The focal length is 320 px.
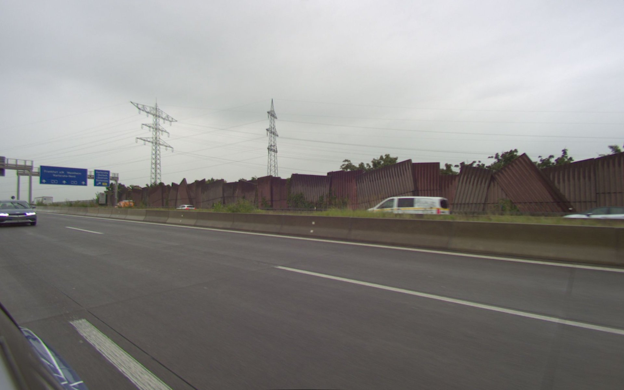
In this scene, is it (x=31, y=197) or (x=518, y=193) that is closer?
(x=518, y=193)

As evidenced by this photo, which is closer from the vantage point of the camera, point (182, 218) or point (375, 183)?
point (182, 218)

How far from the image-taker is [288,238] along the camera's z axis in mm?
12727

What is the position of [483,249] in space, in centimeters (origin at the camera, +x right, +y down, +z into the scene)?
(469, 143, 862)

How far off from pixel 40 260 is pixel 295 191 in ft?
114

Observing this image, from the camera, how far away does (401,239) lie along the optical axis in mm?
10266

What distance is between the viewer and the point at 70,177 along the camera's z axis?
7685cm

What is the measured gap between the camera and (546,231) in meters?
7.92

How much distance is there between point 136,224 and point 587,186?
32.2m

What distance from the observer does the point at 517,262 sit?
753cm

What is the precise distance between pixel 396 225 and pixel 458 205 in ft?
28.3

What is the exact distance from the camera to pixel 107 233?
51.8 feet

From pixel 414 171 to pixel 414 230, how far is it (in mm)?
23399

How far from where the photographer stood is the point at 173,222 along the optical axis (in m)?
20.3

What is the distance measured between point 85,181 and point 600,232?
94.0 m

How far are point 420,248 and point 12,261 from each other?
36.1 feet

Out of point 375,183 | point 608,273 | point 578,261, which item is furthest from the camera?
point 375,183

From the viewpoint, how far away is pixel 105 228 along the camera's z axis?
18.8 metres

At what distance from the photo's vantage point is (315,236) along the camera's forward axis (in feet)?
41.0

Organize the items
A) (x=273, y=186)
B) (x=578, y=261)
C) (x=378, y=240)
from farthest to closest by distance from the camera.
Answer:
(x=273, y=186) → (x=378, y=240) → (x=578, y=261)

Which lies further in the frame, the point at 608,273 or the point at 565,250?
the point at 565,250

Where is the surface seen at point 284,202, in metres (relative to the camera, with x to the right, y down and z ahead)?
(-3.04, 1.19, 44.34)

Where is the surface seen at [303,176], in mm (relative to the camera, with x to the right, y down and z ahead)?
(-491, -2220, 42011)
